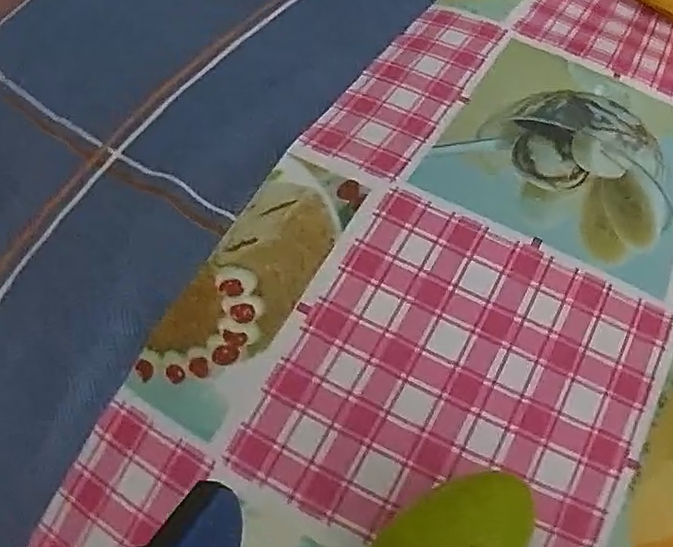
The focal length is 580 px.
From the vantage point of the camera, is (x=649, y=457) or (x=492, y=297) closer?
(x=649, y=457)

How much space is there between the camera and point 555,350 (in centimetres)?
19.2

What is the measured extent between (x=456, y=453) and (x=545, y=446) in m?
0.030

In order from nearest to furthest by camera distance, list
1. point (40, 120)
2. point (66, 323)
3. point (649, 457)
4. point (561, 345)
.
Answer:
point (649, 457), point (561, 345), point (66, 323), point (40, 120)

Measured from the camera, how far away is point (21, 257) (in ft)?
0.763

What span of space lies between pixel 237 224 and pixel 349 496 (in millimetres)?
114

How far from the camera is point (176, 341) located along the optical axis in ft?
0.677

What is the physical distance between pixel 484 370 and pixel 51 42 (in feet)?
1.050

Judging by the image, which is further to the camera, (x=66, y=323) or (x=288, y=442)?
(x=66, y=323)

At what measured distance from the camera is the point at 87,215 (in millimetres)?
240

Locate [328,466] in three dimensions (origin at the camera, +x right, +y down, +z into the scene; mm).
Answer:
(-4, 61, 179)

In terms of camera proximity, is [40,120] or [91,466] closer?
[91,466]

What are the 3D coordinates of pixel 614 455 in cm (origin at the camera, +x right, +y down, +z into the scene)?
(9.2, 6.2, 17.1)

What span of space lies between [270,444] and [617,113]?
21.4cm

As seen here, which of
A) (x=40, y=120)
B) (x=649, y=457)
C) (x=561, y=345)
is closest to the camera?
(x=649, y=457)

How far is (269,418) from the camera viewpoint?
7.46 inches

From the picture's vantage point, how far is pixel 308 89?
0.872 feet

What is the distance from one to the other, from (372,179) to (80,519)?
0.171 metres

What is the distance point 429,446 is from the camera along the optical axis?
18.0 cm

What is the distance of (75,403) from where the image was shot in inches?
7.77

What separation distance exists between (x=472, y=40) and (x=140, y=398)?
228mm

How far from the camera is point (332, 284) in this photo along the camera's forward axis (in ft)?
0.698

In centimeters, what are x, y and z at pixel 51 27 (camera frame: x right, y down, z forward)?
(-19.5, -15.9, 32.3)
